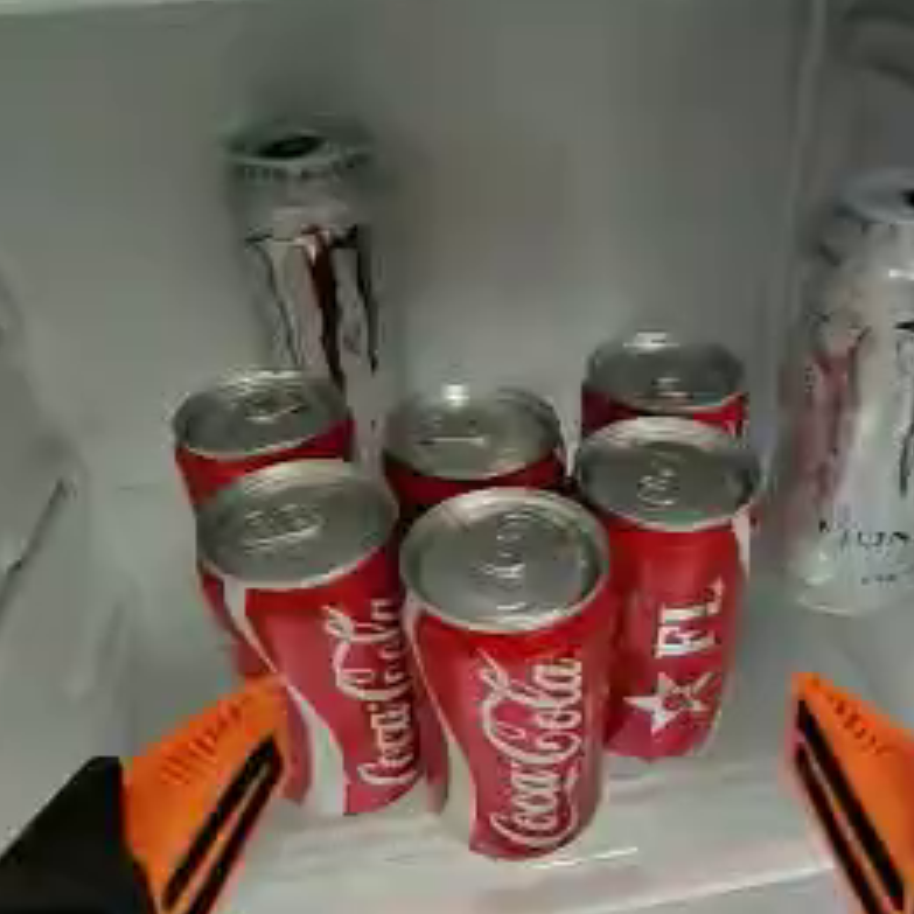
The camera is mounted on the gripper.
**Question:** To shrink the gap between the red can at (509, 628) and the silver can at (912, 278), which way in the picture should the red can at (509, 628) be slid, left or right?
**Answer:** right

**Question:** Suppose the lens faces south horizontally: is the silver can at (912, 278) more to the west or east of the image centre?
**Answer:** west

